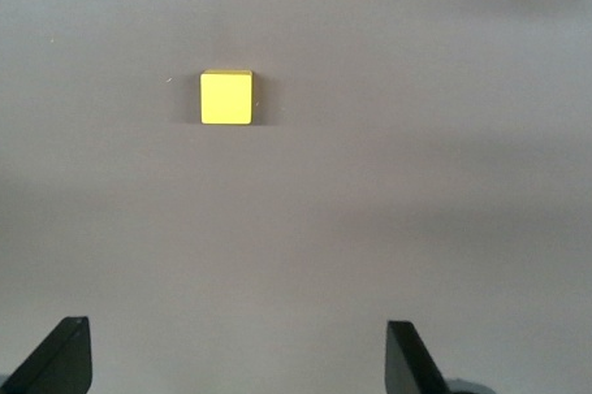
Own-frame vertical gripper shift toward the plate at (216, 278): no plate in this image
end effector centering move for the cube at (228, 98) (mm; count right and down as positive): -34, -72
